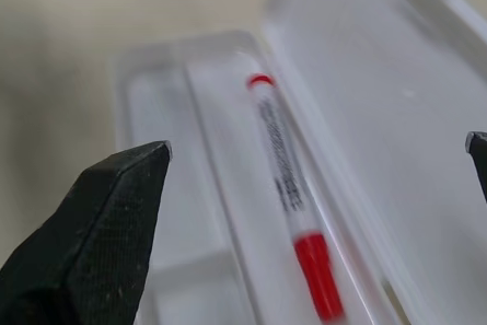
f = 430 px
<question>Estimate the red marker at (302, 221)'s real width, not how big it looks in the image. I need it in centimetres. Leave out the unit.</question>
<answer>1.3</answer>
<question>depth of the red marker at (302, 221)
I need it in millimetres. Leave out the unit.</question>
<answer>187</answer>
